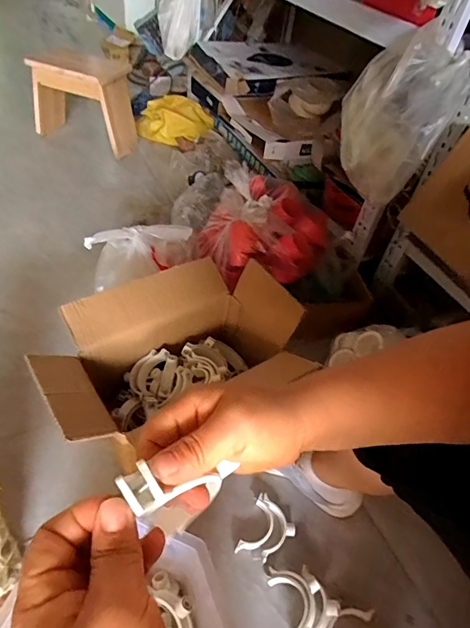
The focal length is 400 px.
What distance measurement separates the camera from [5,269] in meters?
1.066

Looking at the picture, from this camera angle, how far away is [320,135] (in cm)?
128.8

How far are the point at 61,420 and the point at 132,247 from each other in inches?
18.77

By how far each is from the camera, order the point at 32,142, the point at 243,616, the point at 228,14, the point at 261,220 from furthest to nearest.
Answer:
the point at 228,14 > the point at 32,142 > the point at 261,220 > the point at 243,616

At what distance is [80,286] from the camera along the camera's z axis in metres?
1.054

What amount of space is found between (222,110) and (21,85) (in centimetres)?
119.3

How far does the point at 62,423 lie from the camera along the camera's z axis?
53.8 cm

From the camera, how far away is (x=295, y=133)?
1.315 m

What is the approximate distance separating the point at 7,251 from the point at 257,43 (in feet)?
4.211

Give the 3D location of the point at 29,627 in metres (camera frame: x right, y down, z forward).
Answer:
(-0.086, 0.130, 0.168)

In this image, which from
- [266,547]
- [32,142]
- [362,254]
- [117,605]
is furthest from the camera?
[32,142]

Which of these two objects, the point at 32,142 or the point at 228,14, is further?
the point at 228,14

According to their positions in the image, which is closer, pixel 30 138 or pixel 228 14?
pixel 30 138

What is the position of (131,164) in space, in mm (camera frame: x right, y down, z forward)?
(-407, -585, 1582)

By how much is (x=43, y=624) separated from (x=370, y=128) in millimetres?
870

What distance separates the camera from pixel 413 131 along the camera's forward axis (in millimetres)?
756

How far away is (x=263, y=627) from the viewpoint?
23.88 inches

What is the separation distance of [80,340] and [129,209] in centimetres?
72.4

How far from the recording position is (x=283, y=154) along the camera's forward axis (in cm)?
122.2

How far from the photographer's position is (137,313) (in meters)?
0.736

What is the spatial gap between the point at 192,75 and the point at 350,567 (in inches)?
65.53

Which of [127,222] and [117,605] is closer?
[117,605]

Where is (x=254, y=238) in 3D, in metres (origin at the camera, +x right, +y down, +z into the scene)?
(0.043, -0.166, 0.889)
